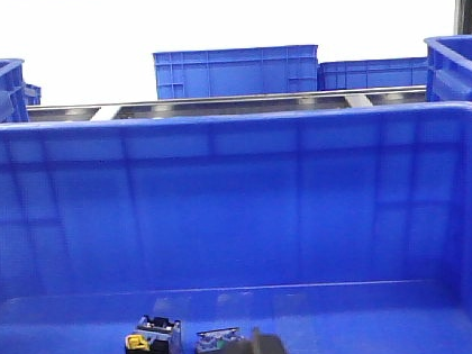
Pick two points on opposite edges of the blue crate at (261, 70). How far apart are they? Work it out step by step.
Real span ≈ 40.0 cm
Opposite edges: (156, 76), (315, 67)
Apparent span = √((315 − 156)² + (76 − 67)²) = 159 px
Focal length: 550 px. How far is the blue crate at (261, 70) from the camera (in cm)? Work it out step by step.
Depth = focal length × real span / apparent span = 550 × 40.0 / 159 = 138.4 cm
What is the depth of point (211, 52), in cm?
136.7
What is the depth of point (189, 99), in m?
1.09
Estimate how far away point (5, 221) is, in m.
0.46
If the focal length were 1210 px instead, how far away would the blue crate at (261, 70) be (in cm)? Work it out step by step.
Depth = focal length × real span / apparent span = 1210 × 40.0 / 159 = 304.4 cm
